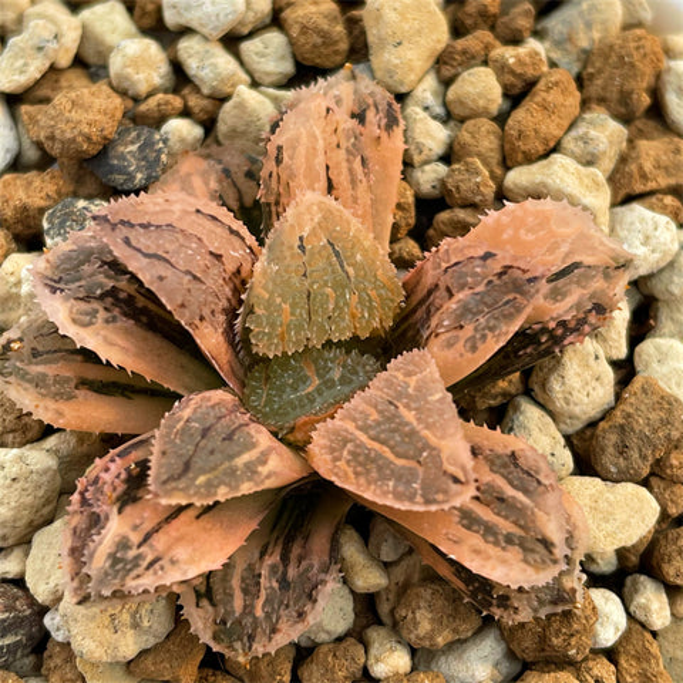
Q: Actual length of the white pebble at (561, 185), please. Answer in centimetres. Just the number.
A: 1.0
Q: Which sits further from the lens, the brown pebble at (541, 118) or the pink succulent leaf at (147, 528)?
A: brown pebble
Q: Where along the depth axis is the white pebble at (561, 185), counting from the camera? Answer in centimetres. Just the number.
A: 11.2
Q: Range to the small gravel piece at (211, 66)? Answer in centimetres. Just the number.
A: 11.8
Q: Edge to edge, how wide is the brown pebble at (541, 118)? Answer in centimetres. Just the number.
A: 0.5
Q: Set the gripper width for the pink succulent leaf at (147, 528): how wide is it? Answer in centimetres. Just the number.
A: 1.2
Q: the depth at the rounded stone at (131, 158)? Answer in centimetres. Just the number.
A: 11.3
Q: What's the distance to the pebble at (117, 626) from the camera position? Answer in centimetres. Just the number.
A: 9.9
